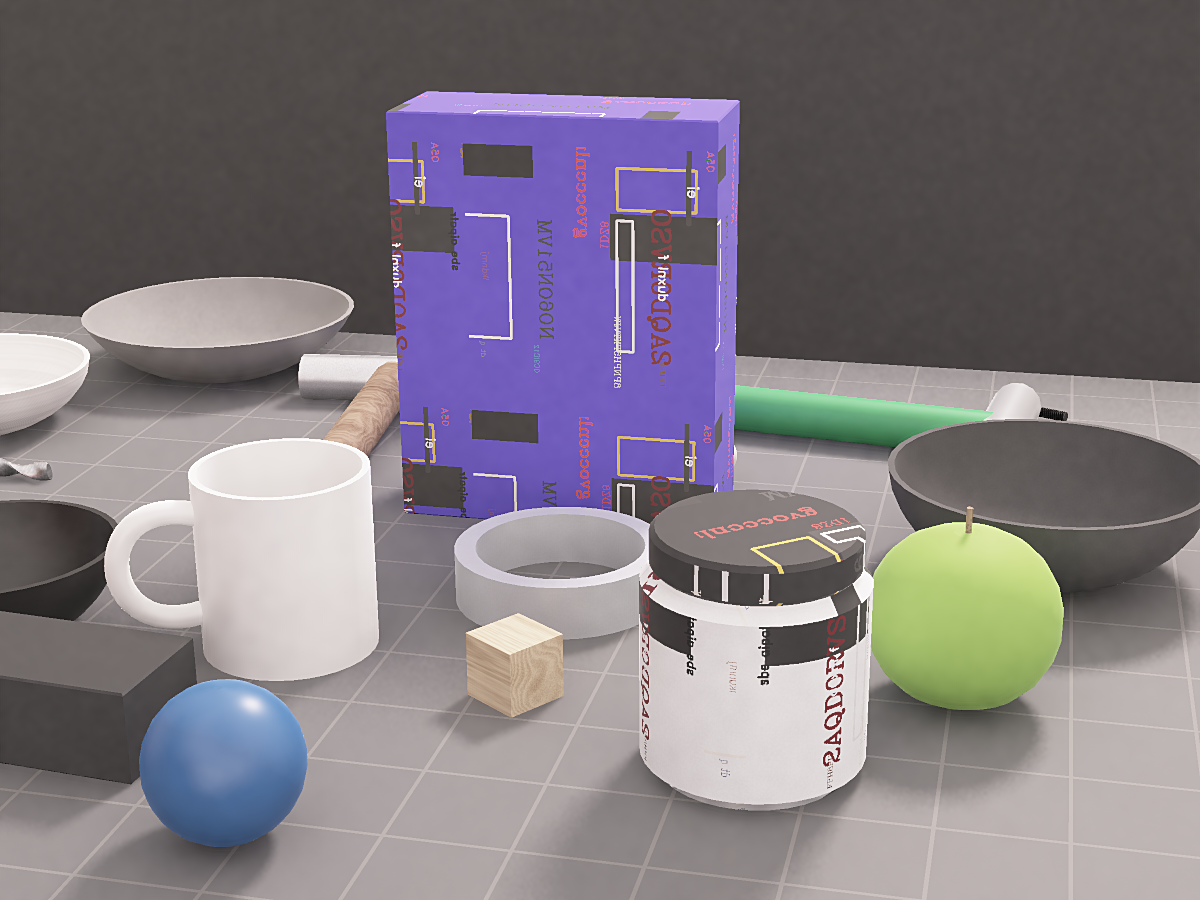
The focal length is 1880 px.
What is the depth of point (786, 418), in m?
1.034
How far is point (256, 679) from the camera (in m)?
0.769
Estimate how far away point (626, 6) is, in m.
1.394
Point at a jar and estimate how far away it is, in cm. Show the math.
Location: (754, 648)
Endpoints: (756, 490), (756, 810)
Apparent size = 810 - 490 = 320 px
True size ≈ 11.8 cm
Depth = focal length × true size / apparent size = 1880 × 11.8 / 320 = 69.3 cm
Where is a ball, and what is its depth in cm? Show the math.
Location: (223, 763)
Endpoints: (185, 838), (260, 687)
Apparent size = √((260 - 185)² + (838 - 687)²) = 169 px
True size ≈ 5.5 cm
Depth = focal length × true size / apparent size = 1880 × 5.5 / 169 = 61.2 cm
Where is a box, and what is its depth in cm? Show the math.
Location: (564, 300)
Endpoints: (556, 506), (563, 95)
Apparent size = √((563 - 556)² + (506 - 95)²) = 411 px
True size ≈ 19.9 cm
Depth = focal length × true size / apparent size = 1880 × 19.9 / 411 = 91.0 cm
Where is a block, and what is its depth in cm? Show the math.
Location: (514, 664)
Endpoints: (513, 615), (515, 715)
Apparent size = √((515 - 513)² + (715 - 615)²) = 100 px
True size ≈ 4.2 cm
Depth = focal length × true size / apparent size = 1880 × 4.2 / 100 = 79.0 cm
